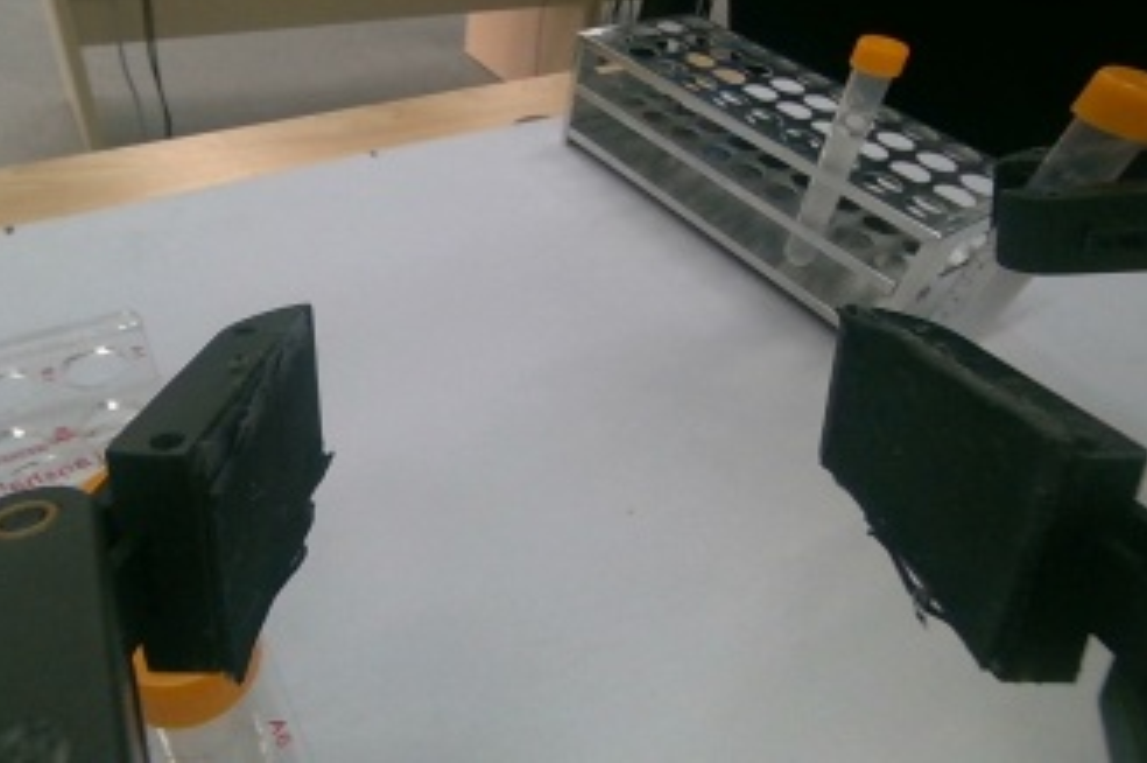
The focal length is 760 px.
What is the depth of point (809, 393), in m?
0.342
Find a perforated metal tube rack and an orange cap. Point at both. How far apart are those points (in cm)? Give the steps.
Perforated metal tube rack: at (701, 113), depth: about 40.2 cm
Orange cap: at (1131, 103), depth: about 18.1 cm
Difference across the image: about 7.8 cm
Depth difference = 40.2 - 18.1 = 22.1 cm
Total distance = sqrt(difference across the image^2 + depth difference^2) = sqrt(7.8^2 + 22.1^2) = 23.4 cm
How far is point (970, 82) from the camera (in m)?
1.022
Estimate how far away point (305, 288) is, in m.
0.362
